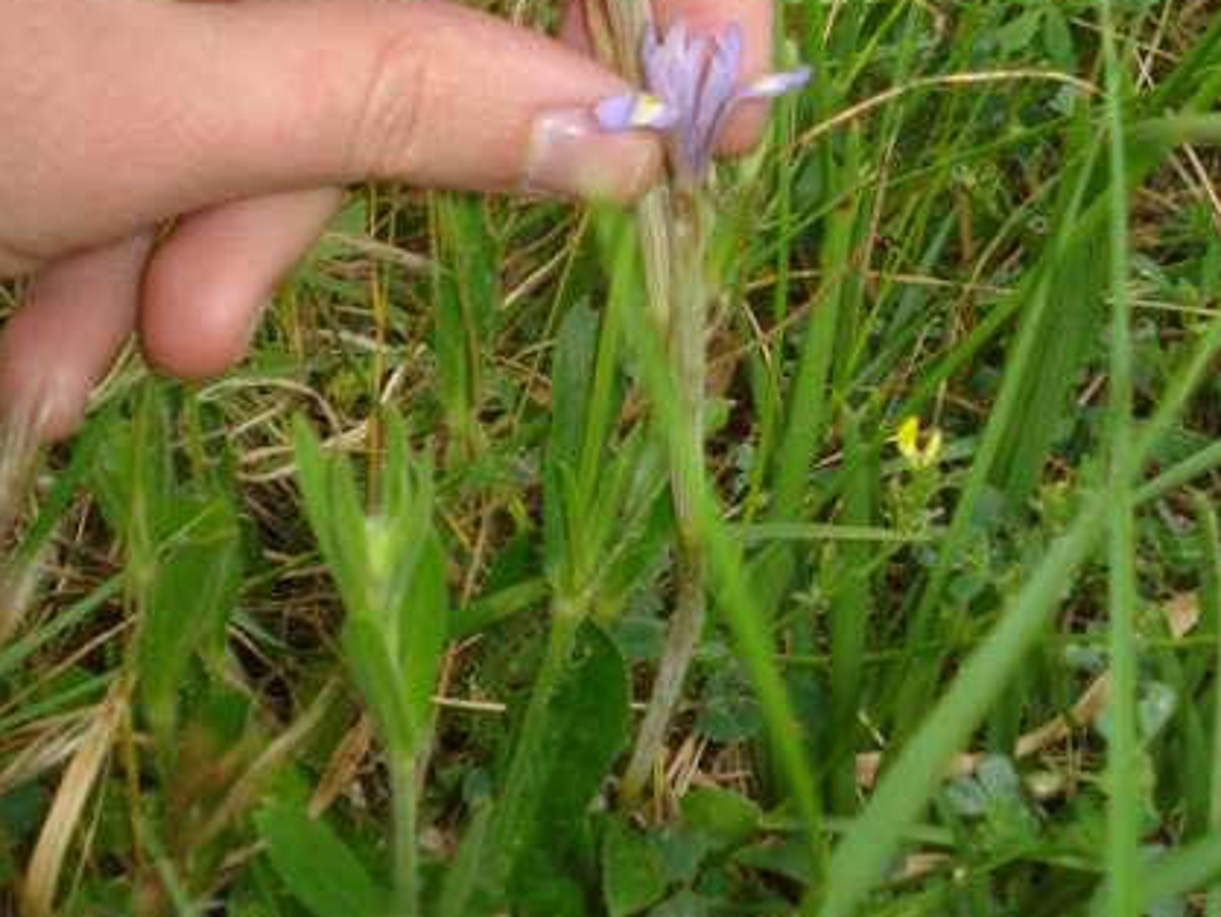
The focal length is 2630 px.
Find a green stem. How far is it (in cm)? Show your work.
Position in the image: (679, 480)
Endpoints: (626, 807), (696, 194)
Span in the image = √((696 − 626)² + (807 − 194)²) = 617 px
Real span ≈ 7.2 cm
Distance = focal length × real span ÷ span in the image = 2630 × 7.2 ÷ 617 = 30.7 cm
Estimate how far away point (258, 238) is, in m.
0.332
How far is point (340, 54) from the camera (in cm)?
31.3
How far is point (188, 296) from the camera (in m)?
0.326
